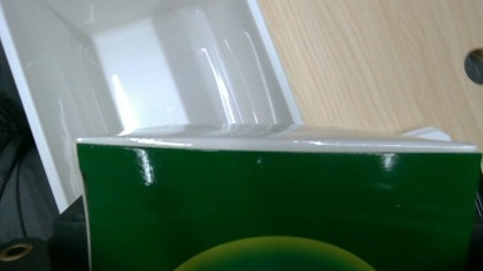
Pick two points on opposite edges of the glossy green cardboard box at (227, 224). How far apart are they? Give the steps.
True span ≈ 8.5 cm
Endpoints: (89, 224), (471, 224)
Span in the image = 471 - 89 = 382 px
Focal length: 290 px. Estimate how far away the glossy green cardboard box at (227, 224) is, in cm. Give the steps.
Distance = focal length · true span / span in the image = 290 · 8.5 / 382 = 6.5 cm
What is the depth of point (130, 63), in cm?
33.5
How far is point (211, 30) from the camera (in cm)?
34.6
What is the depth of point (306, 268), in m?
0.065
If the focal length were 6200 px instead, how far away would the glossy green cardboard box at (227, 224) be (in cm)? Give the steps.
Distance = focal length · true span / span in the image = 6200 · 8.5 / 382 = 138.0 cm
